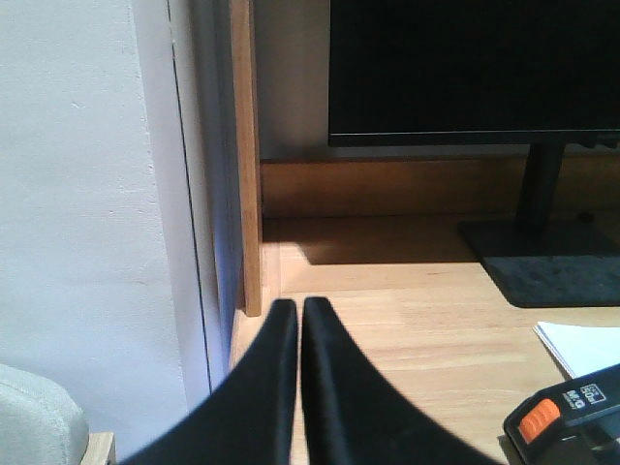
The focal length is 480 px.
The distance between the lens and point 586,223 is 63 centimetres.
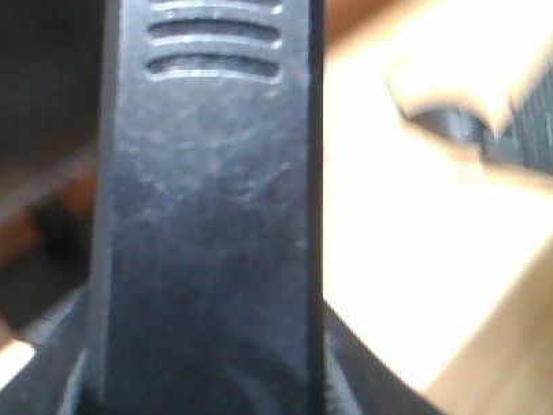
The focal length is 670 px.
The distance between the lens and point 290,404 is 8 centimetres.
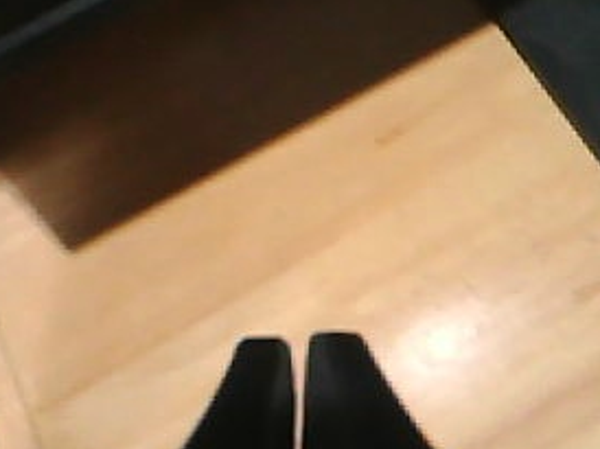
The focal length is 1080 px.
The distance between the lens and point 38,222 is 44 centimetres.
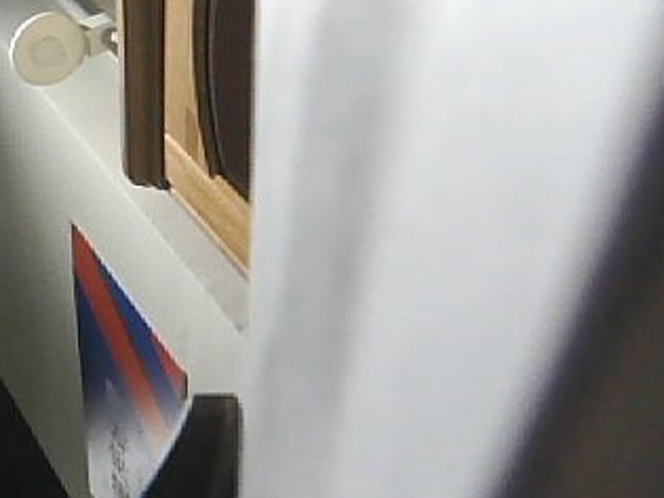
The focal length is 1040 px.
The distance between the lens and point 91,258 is 123 centimetres.
